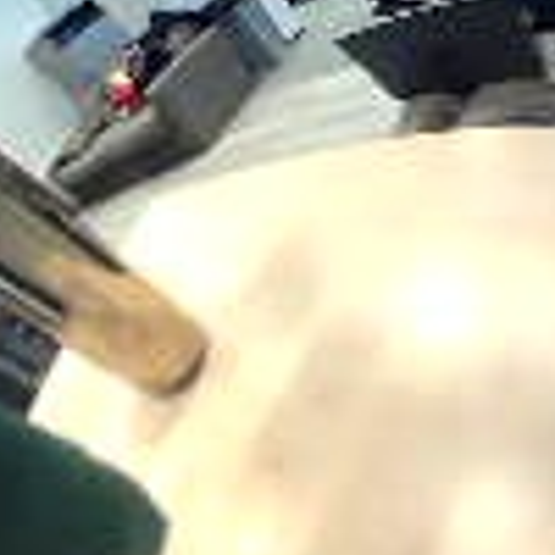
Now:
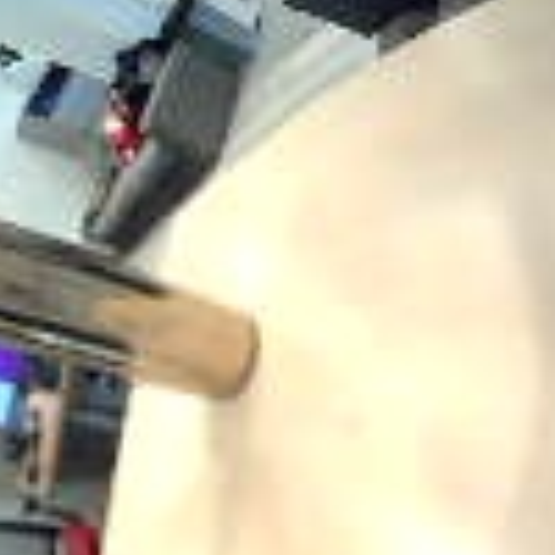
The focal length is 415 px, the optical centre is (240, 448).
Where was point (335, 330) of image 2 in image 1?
[281, 367]
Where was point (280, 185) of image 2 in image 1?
[269, 212]
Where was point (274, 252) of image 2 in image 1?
[244, 273]
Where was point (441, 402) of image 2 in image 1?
[358, 462]
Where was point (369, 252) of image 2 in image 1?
[332, 308]
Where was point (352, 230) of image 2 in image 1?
[323, 282]
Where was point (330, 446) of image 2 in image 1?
[249, 471]
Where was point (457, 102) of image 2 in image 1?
[457, 203]
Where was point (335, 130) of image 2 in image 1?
[338, 181]
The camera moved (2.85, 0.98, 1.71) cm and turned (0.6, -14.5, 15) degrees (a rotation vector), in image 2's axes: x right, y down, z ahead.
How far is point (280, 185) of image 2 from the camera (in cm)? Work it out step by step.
Same point in image 1: (269, 212)
Lens distortion: too large to triangulate
Estimated depth ~ 44.2 cm
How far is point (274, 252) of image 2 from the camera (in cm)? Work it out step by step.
Same point in image 1: (244, 273)
Lens distortion: too large to triangulate
Estimated depth ~ 42.7 cm
